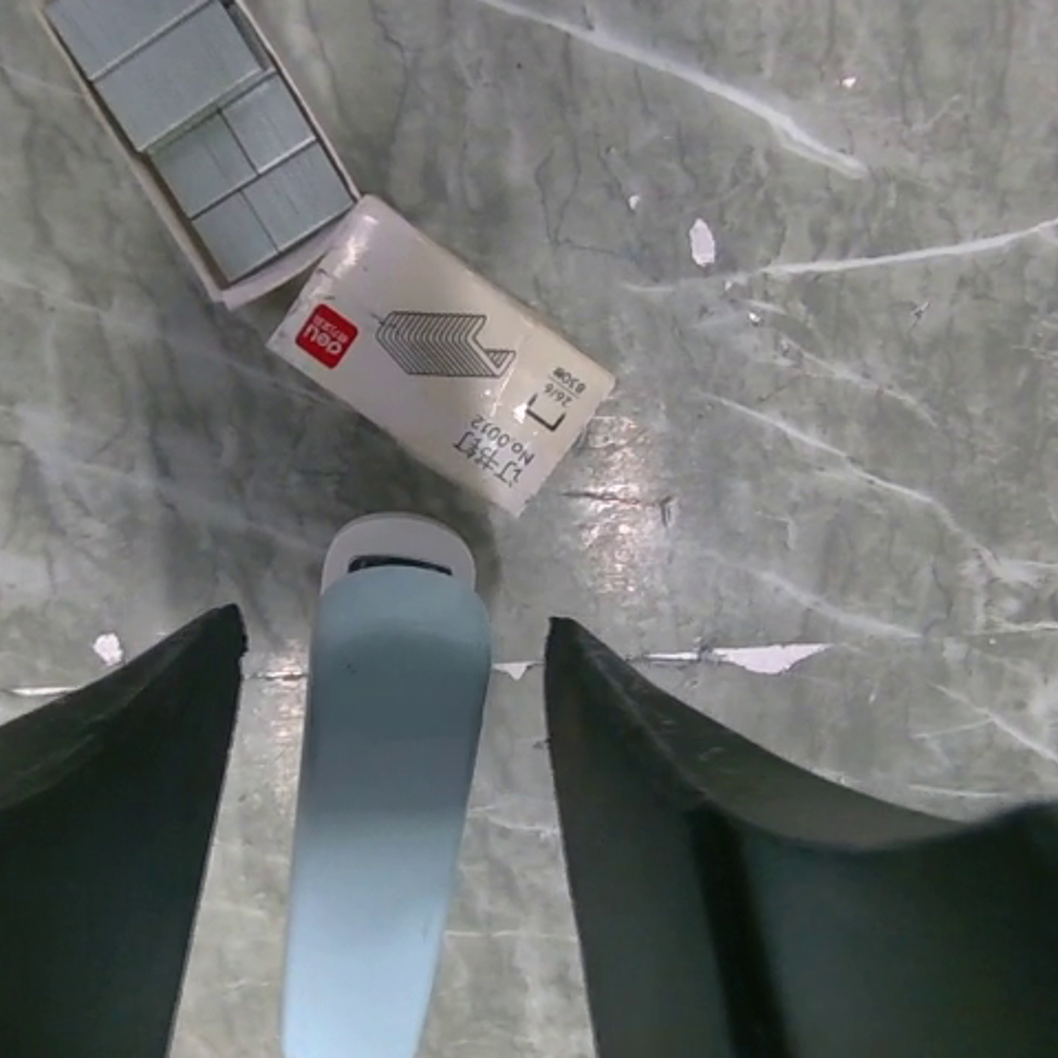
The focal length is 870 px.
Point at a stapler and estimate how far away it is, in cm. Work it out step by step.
Location: (382, 816)
Endpoints: (300, 780), (469, 799)
Size in the image = sqrt((469 - 300)^2 + (799 - 780)^2) = 170 px
Actual size ≈ 2.8 cm
Depth = focal length * actual size / size in the image = 870 * 2.8 / 170 = 14.3 cm
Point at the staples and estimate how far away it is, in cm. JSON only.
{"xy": [444, 351], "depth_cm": 15.0}
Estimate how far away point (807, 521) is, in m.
0.179
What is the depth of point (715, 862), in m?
0.064
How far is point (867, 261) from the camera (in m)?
0.166
